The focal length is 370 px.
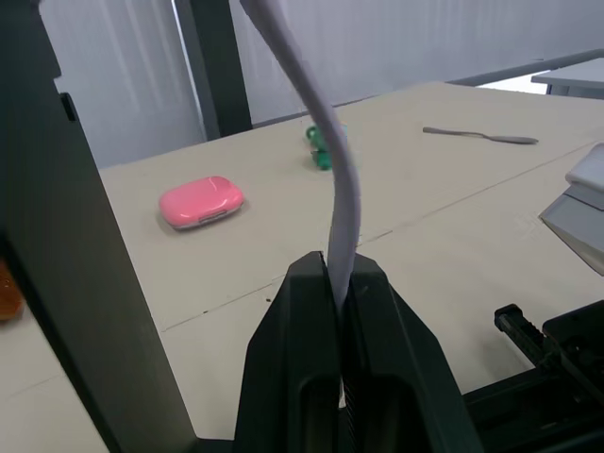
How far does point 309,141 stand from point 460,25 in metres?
0.715

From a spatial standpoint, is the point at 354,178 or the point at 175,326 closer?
the point at 354,178

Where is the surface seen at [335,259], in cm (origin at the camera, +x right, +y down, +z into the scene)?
(0.7, 0.7, 7.2)

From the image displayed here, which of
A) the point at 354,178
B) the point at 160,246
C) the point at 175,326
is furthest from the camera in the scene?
the point at 160,246

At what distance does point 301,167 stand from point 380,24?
0.608 m

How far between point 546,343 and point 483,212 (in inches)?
7.48

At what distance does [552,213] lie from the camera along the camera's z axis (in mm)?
120

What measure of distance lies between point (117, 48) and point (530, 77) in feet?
3.743

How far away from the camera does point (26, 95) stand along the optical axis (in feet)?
0.236

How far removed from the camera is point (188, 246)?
0.328 m

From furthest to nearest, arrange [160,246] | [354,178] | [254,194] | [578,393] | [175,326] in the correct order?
[254,194], [160,246], [175,326], [578,393], [354,178]

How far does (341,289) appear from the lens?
0.238ft

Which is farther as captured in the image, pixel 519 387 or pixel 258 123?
pixel 258 123

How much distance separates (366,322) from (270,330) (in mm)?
17

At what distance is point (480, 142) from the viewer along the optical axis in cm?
45.6

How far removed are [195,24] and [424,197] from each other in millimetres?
556

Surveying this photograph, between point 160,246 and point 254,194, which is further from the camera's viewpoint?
point 254,194

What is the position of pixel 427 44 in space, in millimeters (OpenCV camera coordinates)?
(337, -465, 944)

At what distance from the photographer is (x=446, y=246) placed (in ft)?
0.907

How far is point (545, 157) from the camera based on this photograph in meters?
0.396

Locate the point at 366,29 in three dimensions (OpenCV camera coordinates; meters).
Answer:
(0.164, -0.457, 0.858)

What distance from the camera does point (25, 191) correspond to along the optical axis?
6.5 cm

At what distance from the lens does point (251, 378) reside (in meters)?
0.062
